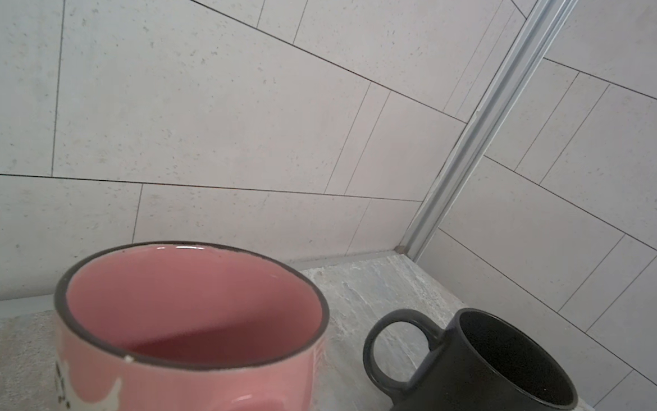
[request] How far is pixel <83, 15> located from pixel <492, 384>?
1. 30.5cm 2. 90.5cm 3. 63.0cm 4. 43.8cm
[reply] 1. 30.5cm
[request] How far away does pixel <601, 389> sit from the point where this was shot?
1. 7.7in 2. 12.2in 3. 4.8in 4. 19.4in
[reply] 4. 19.4in
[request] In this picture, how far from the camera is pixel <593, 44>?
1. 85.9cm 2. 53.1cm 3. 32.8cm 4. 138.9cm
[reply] 2. 53.1cm
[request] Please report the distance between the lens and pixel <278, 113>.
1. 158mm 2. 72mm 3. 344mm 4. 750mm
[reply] 3. 344mm
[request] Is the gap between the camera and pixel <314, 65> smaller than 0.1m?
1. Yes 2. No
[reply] 2. No
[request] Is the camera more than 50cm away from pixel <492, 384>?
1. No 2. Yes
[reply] 1. No
